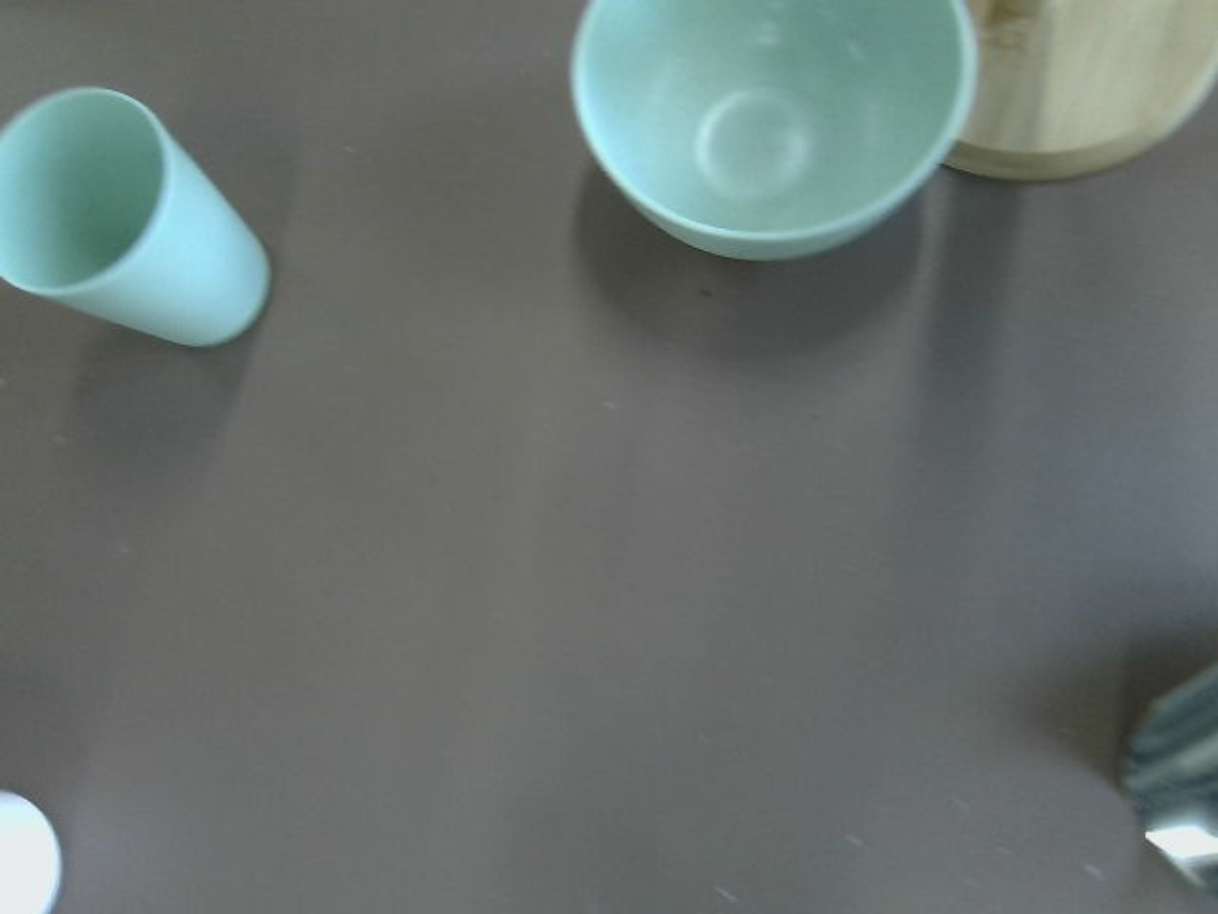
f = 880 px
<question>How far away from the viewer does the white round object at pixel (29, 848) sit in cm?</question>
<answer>33.0 centimetres</answer>
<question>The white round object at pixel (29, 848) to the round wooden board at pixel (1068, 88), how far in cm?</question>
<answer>48.6 centimetres</answer>
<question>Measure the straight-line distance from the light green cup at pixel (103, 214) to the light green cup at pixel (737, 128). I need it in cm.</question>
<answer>25.6 centimetres</answer>
